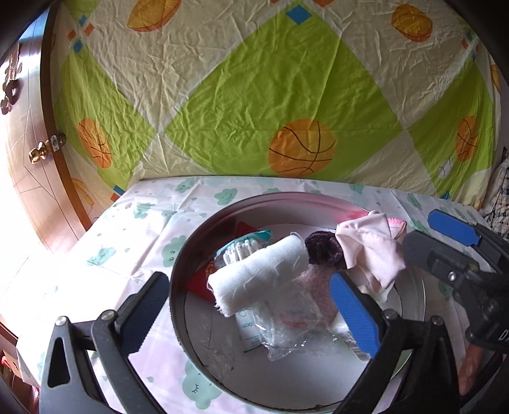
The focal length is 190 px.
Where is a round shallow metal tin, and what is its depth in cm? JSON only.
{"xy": [313, 377], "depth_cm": 13.0}
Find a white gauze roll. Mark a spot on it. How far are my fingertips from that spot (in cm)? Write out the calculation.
Where the fingertips would meet: pixel (248, 268), depth ≈ 13.1 cm
White gauze roll: pixel (239, 285), depth ≈ 12.7 cm
Forward = object depth - fingertip depth = 12.7 - 13.1 = -0.4 cm
Right of the fingertips ≈ -0.6 cm
Down from the fingertips ≈ 1.1 cm
Straight-line distance = √(forward² + right² + down²) = √((-0.4)² + (-0.6)² + 1.1²) = 1.3 cm
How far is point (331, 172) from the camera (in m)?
0.425
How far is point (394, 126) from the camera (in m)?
0.308
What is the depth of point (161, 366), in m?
0.145
